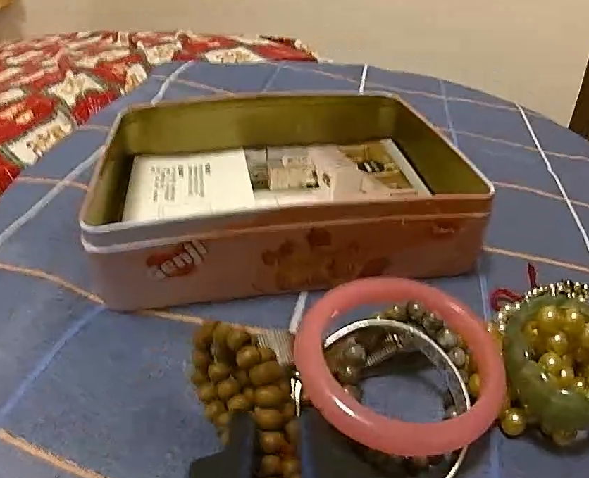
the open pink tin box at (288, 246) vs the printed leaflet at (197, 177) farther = The printed leaflet.
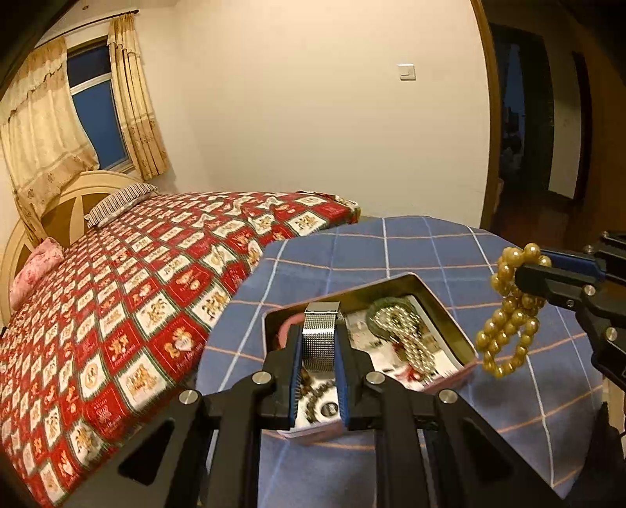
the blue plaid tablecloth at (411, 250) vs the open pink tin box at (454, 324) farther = The blue plaid tablecloth.
